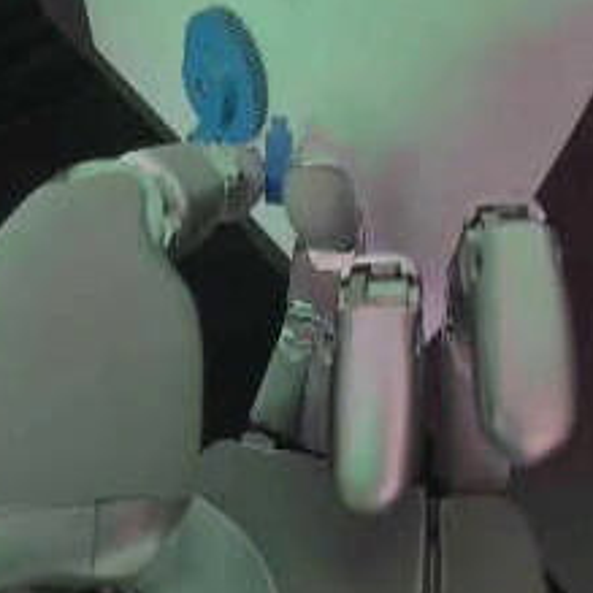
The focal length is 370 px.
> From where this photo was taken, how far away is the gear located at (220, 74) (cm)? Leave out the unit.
15.7
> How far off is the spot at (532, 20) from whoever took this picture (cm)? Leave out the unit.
7.5
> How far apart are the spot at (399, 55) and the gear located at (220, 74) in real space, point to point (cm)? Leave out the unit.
8.9
